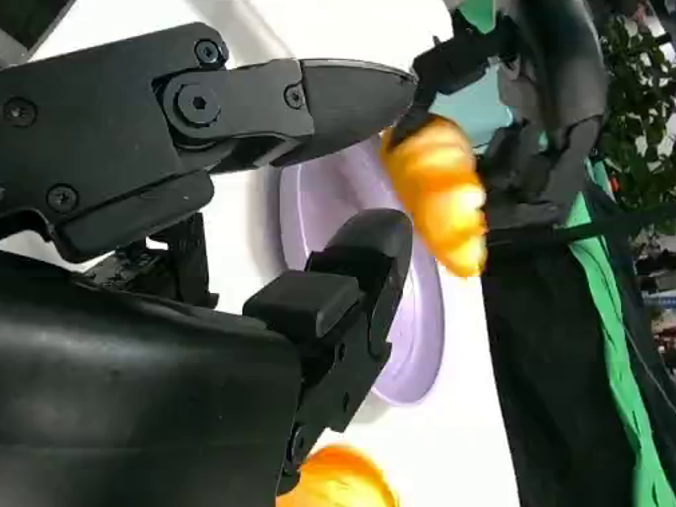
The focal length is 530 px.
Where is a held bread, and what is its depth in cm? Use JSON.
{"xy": [441, 194], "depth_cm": 26.0}
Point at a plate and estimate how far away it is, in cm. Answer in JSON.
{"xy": [411, 341], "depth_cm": 35.5}
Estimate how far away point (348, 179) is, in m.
0.34
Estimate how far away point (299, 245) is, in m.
0.25
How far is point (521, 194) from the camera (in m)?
0.26
